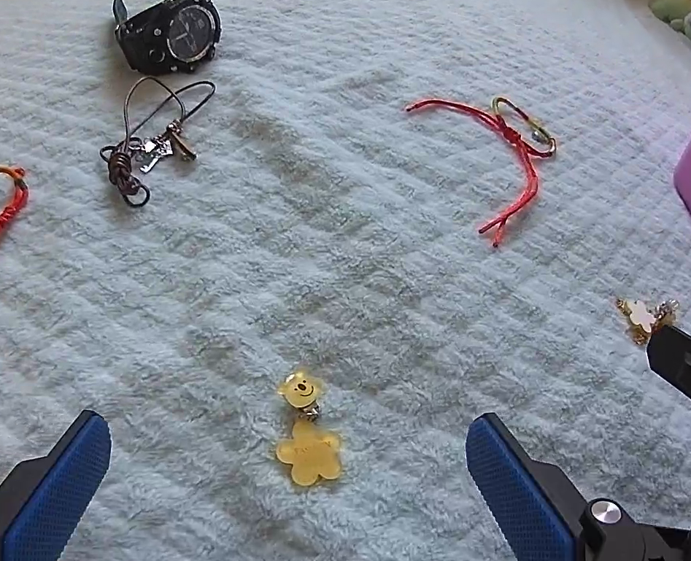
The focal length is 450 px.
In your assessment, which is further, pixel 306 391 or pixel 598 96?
pixel 598 96

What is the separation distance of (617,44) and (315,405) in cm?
62.6

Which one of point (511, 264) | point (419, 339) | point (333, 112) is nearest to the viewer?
point (419, 339)

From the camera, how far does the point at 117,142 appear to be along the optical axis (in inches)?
7.87

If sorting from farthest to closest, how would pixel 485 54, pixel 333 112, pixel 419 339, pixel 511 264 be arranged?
pixel 485 54, pixel 333 112, pixel 511 264, pixel 419 339

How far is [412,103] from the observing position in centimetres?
25.1

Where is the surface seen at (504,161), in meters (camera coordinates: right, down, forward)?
(0.090, -0.066, 0.233)

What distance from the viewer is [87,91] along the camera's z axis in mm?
225

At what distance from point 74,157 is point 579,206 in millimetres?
270

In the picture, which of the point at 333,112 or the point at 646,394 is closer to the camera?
the point at 646,394

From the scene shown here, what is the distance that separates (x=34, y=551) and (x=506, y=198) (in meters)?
0.229

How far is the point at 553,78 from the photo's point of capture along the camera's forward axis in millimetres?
327

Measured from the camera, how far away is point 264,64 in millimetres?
259

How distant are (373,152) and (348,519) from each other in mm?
167

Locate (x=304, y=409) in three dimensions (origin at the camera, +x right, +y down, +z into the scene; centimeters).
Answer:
(-1.2, 4.0, 13.6)

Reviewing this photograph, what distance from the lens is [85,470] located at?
8.6 cm

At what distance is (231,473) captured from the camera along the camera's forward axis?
12.2 cm

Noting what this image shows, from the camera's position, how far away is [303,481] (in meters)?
0.123

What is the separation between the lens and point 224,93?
230mm

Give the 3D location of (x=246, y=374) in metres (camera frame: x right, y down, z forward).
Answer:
(-0.032, 0.031, 0.140)

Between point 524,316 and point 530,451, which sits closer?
point 530,451

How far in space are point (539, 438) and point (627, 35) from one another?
69.3 centimetres

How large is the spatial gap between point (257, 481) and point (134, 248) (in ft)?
0.337
